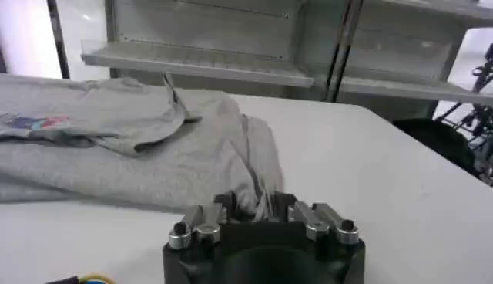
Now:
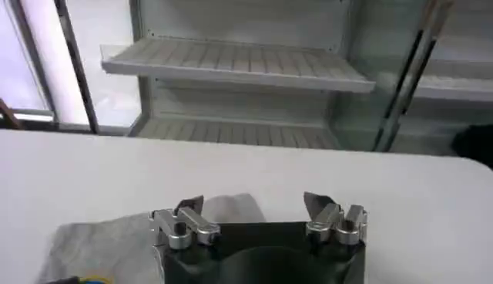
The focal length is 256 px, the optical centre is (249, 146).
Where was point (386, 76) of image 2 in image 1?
[321, 76]
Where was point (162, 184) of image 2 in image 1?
[155, 103]
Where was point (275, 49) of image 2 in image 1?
[234, 55]
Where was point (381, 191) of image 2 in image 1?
[298, 114]
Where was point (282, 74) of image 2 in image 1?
[240, 70]
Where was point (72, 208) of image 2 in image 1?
[98, 108]
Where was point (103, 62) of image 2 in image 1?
[83, 55]
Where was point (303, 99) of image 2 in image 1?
hidden
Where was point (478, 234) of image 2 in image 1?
[349, 130]
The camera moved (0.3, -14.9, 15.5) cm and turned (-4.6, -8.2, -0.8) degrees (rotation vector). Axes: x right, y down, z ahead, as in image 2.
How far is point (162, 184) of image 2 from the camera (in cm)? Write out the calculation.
In image 1: (155, 103)
Lens distortion: small
Without the rotation = (155, 103) rotated by (4.6, 8.2, 0.8) degrees = (194, 83)
Shift in y = 83 - 184 = -101 px
Pixels from centre = 83 - 146 = -63 px
Depth = (focal length · move down - pixels from centre · move ahead) / shift = (256 · (-14.9) - (-63) · 15.5) / (-101) = (-3814.4 - (-976.5)) / (-101) = -2837.9 / (-101) = 28.1 cm
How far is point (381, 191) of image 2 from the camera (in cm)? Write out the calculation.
In image 1: (298, 114)
Lens distortion: small
Without the rotation = (298, 114) rotated by (4.6, 8.2, 0.8) degrees = (339, 92)
Shift in y = 92 - 191 = -99 px
Pixels from centre = 92 - 146 = -54 px
Depth = (focal length · move down - pixels from centre · move ahead) / shift = (256 · (-14.9) - (-54) · 15.5) / (-99) = (-3814.4 - (-837)) / (-99) = -2977.4 / (-99) = 30.1 cm
